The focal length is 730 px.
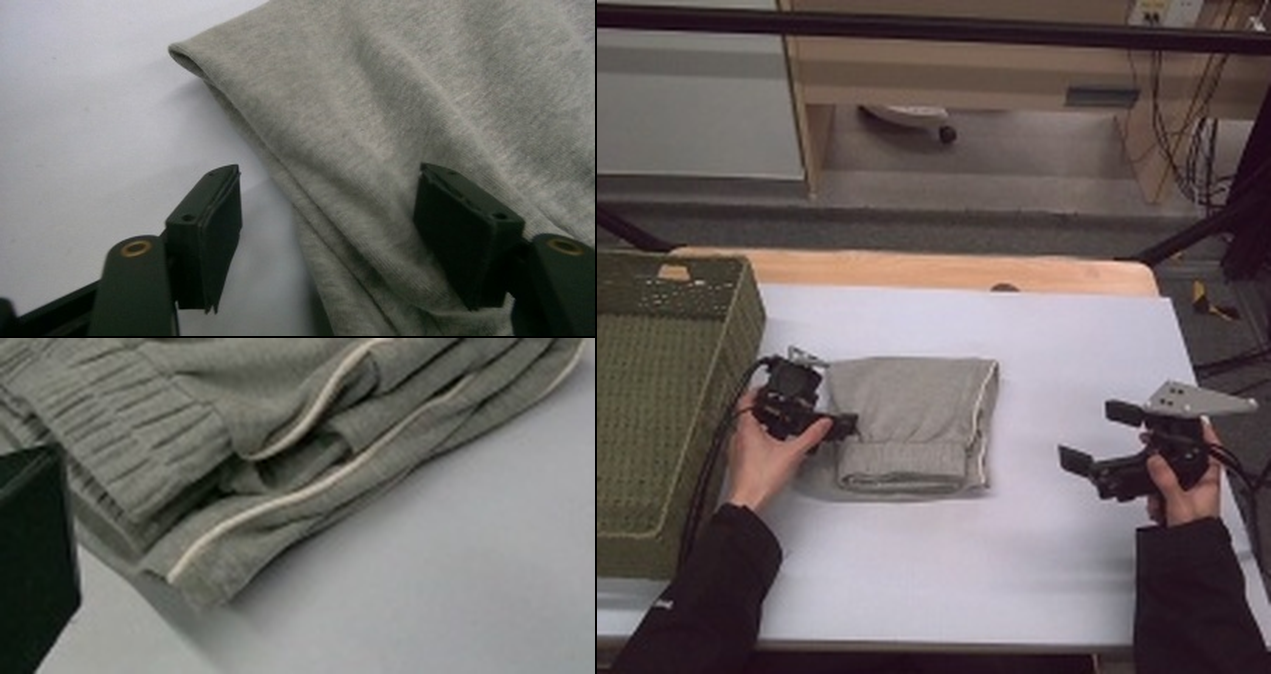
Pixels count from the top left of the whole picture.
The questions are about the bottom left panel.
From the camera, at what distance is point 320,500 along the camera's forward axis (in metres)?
0.237

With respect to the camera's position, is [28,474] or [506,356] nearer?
[28,474]

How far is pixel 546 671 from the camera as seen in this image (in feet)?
0.659

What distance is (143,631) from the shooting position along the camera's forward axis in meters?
0.241

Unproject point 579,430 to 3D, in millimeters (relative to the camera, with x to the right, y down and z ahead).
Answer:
(100, -26, 250)

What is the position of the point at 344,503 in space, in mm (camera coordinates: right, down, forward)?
(16, -1, 242)

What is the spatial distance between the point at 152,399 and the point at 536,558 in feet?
0.455

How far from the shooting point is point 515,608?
0.215 m

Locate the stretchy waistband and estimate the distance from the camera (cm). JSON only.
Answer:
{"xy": [72, 426], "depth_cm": 25.4}

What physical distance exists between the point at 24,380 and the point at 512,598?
0.633 ft

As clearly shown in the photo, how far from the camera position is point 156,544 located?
0.787 ft

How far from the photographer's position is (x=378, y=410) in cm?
24.0

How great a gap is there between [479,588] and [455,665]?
26 mm

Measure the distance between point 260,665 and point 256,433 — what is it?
0.073 meters

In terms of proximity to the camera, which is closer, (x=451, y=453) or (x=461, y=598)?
(x=461, y=598)

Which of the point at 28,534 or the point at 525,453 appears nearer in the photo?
the point at 28,534

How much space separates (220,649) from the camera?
23.1 centimetres

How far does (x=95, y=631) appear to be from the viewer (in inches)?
9.67
